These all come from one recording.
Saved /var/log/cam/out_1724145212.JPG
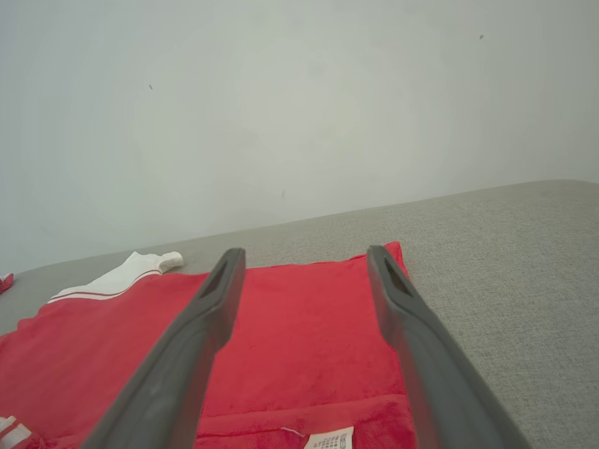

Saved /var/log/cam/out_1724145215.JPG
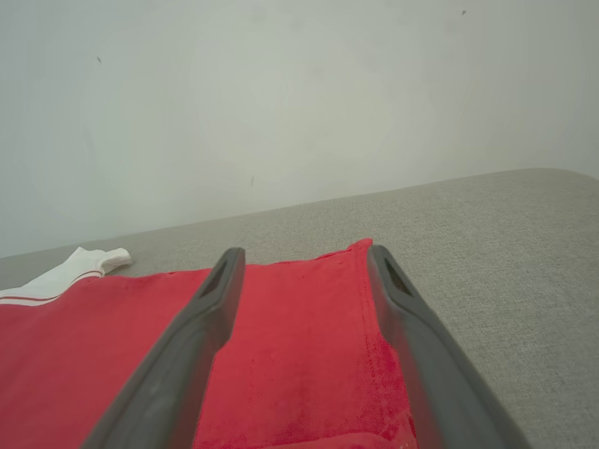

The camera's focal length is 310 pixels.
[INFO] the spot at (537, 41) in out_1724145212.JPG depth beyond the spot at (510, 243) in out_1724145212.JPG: 195 millimetres.
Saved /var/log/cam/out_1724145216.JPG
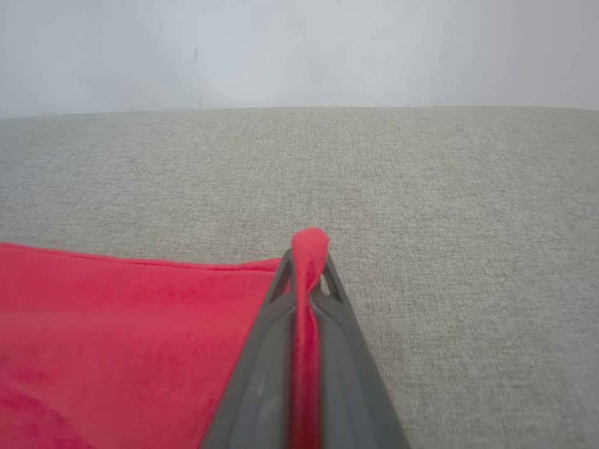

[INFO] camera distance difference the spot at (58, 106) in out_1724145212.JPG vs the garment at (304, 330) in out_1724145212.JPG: 389 millimetres.
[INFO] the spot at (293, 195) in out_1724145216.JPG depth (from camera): 177 millimetres.
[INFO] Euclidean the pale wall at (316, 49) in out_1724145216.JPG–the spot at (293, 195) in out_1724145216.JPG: 297 millimetres.
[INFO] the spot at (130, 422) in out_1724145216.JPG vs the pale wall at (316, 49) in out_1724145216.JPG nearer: The spot at (130, 422) in out_1724145216.JPG.
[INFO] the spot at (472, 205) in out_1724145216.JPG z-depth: 164 millimetres.
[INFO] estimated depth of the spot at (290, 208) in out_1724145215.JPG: 441 millimetres.
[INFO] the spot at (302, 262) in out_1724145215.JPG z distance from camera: 280 millimetres.
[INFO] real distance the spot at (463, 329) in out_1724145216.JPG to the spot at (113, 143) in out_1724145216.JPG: 264 millimetres.
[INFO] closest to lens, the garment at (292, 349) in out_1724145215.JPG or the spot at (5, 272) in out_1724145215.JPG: The garment at (292, 349) in out_1724145215.JPG.
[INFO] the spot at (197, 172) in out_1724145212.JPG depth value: 650 millimetres.
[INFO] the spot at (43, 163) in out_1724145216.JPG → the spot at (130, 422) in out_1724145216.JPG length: 214 millimetres.
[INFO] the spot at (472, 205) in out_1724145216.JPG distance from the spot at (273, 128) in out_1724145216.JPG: 155 millimetres.
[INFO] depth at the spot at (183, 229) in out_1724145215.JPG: 436 millimetres.
